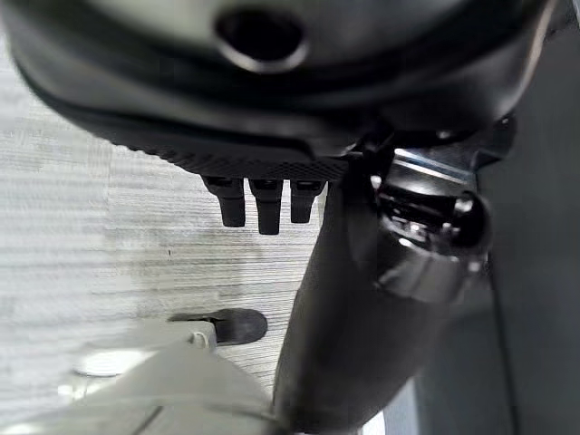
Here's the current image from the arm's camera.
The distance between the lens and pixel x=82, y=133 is 0.545 m.
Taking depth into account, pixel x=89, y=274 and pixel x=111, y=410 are 0.470 m apart.
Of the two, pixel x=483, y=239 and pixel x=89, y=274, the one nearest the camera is pixel x=483, y=239.
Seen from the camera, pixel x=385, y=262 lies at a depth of 0.063 m.
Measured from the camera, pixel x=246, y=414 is 0.151 m away.
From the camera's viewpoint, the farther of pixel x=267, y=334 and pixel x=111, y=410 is pixel x=267, y=334.
